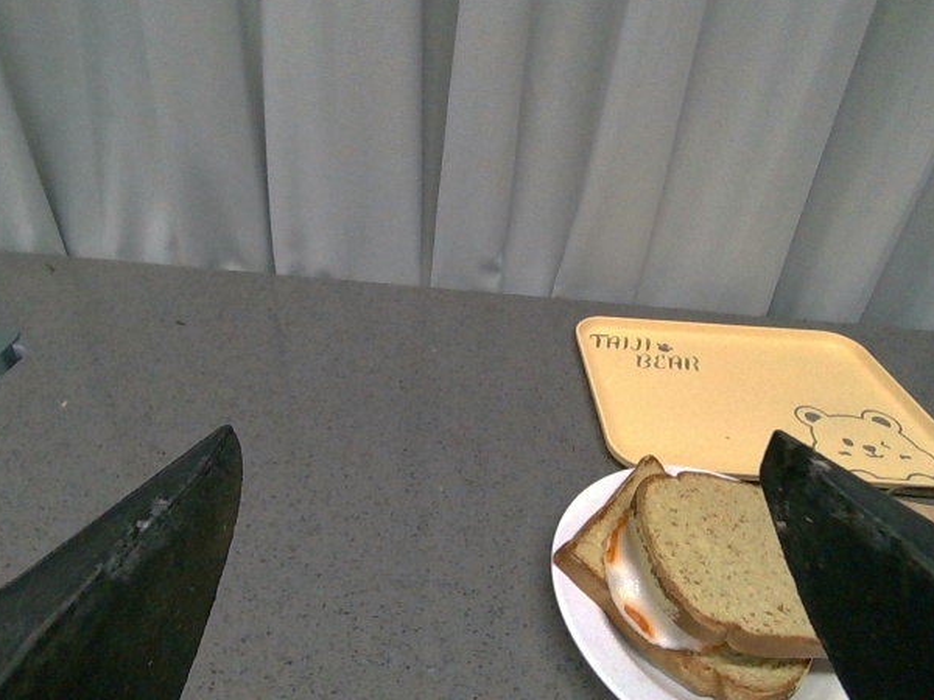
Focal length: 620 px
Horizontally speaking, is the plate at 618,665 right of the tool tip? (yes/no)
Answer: yes
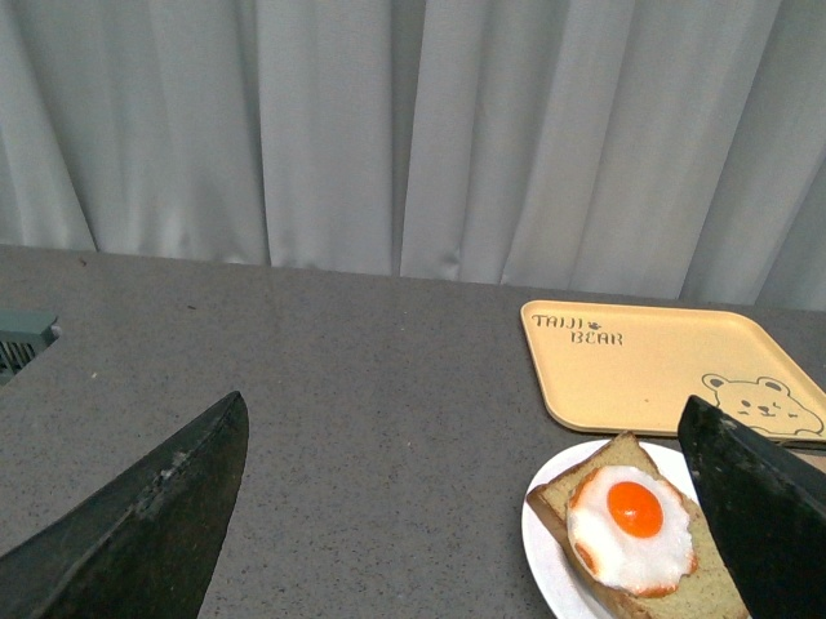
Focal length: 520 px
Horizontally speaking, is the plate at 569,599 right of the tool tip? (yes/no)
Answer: yes
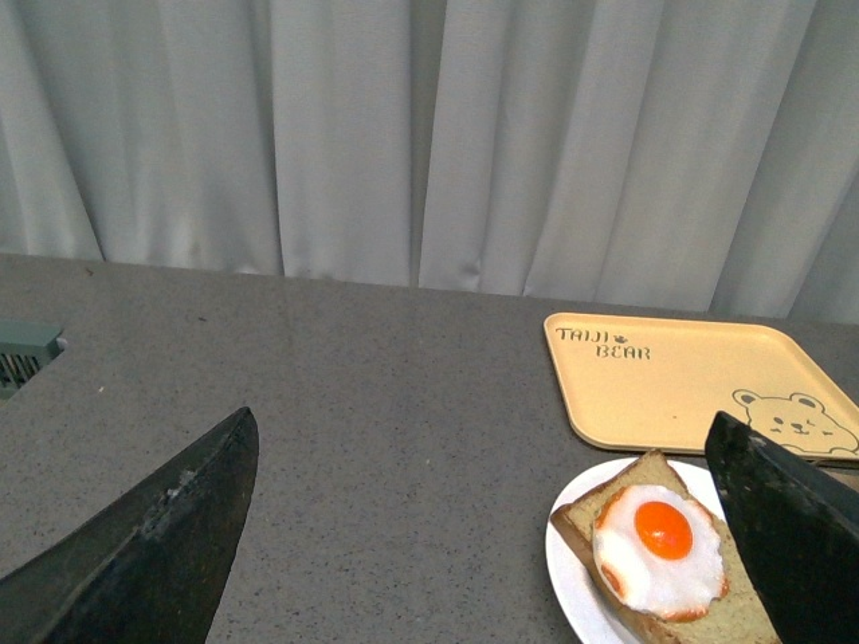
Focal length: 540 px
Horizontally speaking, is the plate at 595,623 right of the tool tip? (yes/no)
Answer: yes
